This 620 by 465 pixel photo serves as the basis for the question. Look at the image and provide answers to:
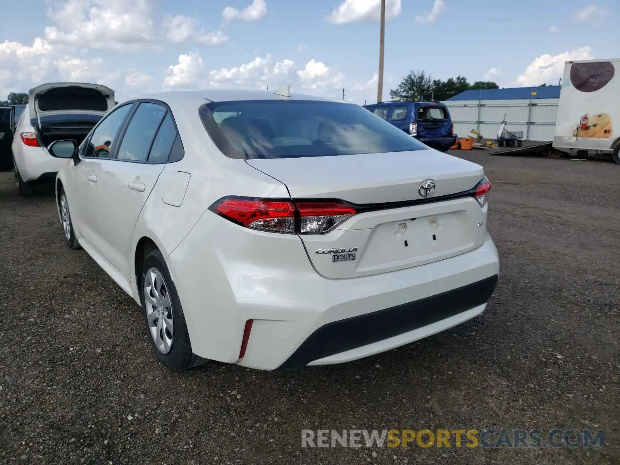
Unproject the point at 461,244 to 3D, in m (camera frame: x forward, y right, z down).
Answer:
(2.53, 0.78, 0.06)

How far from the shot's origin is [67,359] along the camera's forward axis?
292 cm

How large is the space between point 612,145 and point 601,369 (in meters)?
13.7

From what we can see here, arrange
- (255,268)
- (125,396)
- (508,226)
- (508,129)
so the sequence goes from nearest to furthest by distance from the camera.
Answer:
(255,268) < (125,396) < (508,226) < (508,129)

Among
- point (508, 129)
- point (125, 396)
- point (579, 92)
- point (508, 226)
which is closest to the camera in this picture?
point (125, 396)

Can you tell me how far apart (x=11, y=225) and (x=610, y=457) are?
6.73 metres

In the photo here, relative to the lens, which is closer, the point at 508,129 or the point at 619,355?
the point at 619,355

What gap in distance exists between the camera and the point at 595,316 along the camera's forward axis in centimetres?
348

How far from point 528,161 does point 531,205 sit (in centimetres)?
832

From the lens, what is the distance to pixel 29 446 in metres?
2.17

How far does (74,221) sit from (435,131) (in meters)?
13.1

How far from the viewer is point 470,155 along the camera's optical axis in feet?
58.1

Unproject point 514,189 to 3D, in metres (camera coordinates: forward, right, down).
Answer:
(9.46, 3.95, -0.83)

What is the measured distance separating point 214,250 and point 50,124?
22.6 ft

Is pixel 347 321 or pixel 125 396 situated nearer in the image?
pixel 347 321

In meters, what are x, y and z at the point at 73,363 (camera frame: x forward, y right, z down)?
(2.87, -1.38, 0.77)

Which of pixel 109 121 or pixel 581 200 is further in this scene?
pixel 581 200

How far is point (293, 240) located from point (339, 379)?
107cm

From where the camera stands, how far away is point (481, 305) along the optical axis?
2.70m

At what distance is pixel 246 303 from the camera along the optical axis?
2.07 meters

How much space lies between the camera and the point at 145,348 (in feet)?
10.1

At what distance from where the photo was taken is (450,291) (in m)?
2.43

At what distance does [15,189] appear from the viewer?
9.27 m
